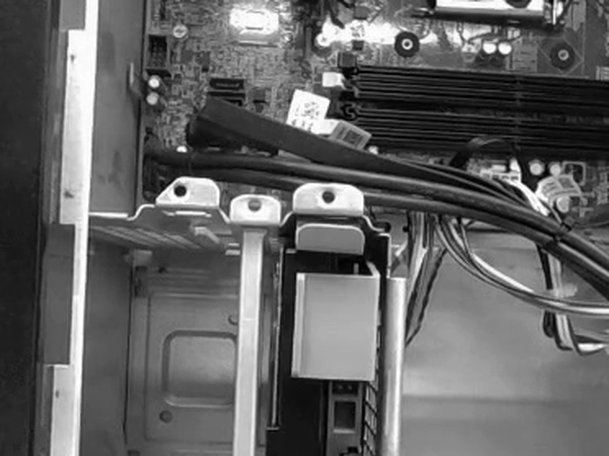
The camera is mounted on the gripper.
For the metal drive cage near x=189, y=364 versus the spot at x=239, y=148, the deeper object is the metal drive cage near x=189, y=364.
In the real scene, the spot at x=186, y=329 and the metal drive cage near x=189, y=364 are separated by 0.017 m, point to point.
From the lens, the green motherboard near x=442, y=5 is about 0.310 m away.
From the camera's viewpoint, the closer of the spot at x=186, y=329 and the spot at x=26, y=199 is the spot at x=26, y=199.
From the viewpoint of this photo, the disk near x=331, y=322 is 0.159 m away.
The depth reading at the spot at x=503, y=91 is 0.304 m.
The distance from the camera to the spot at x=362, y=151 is 0.235 m.
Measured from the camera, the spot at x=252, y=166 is 0.240 m away.
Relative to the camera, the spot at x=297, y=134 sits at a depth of 0.235 m.
